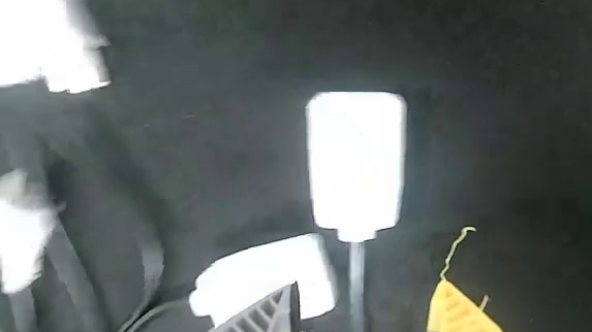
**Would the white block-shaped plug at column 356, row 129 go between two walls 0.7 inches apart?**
No

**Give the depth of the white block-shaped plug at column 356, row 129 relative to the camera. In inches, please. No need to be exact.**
7 inches

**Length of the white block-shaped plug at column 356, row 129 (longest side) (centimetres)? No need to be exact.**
6 centimetres

